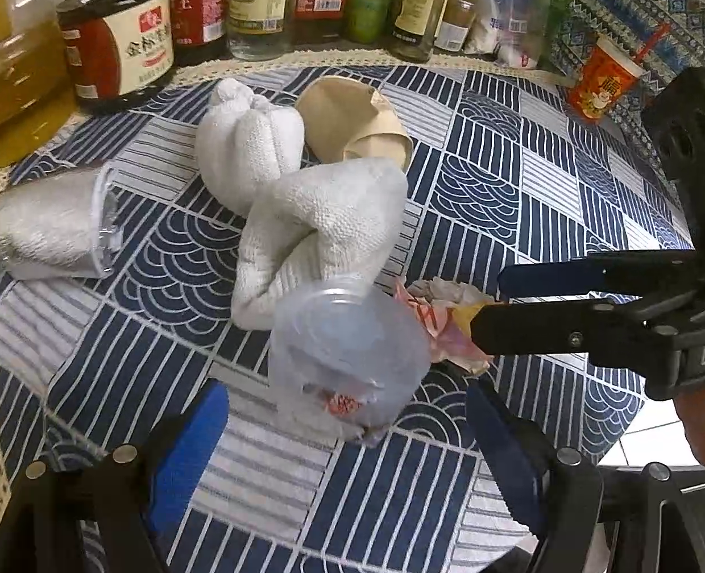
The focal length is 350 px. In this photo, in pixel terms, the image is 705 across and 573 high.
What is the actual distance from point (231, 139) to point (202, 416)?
0.141 metres

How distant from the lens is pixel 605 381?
20.6 centimetres

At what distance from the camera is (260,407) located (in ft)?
0.523

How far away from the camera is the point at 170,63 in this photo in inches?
9.50

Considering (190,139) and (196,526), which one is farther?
(190,139)

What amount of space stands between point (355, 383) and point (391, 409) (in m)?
0.020

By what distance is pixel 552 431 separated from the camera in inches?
7.12

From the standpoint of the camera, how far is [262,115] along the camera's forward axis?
16.0 centimetres

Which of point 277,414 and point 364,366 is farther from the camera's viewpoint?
point 277,414

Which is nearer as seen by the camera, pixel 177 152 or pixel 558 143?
pixel 177 152

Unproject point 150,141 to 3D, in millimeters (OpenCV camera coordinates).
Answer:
(-154, -112, 220)

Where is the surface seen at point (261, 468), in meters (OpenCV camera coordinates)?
(-0.043, 0.085, 0.146)

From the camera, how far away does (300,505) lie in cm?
14.1

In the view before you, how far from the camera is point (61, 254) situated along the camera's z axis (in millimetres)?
129

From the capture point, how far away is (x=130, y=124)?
225 mm

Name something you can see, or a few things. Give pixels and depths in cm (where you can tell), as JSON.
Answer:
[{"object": "blue patterned tablecloth", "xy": [547, 186], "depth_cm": 28.9}, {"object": "wrapper", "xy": [439, 316], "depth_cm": 15.5}, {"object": "clear plastic cup", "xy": [348, 351]}, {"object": "white towel", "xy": [302, 208], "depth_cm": 13.4}, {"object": "red paper cup", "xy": [604, 83], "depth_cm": 34.8}]

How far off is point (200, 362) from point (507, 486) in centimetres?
14.8

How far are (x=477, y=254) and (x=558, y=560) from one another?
8.20 inches
